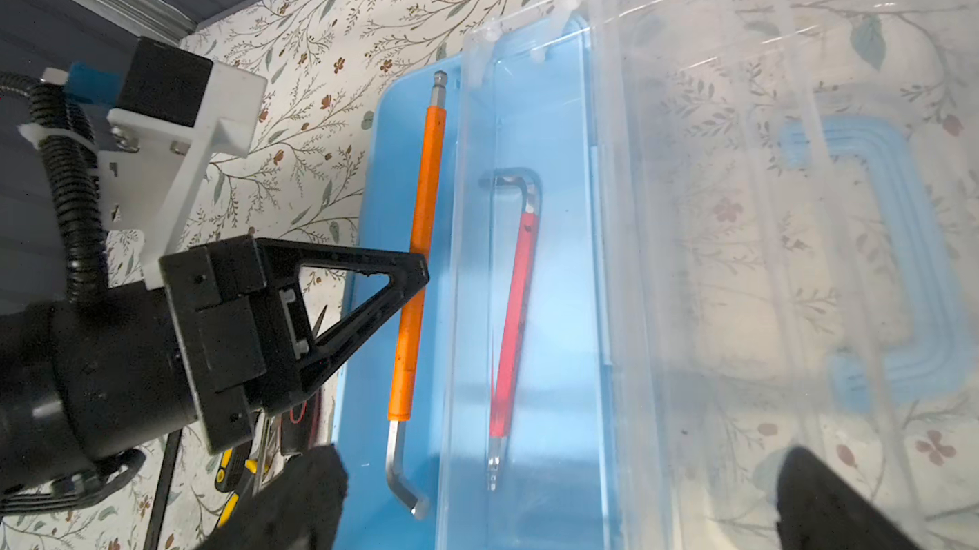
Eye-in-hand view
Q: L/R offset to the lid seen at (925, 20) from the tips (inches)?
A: Right 7.6 in
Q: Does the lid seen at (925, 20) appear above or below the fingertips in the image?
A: Above
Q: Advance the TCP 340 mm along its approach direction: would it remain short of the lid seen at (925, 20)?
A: No
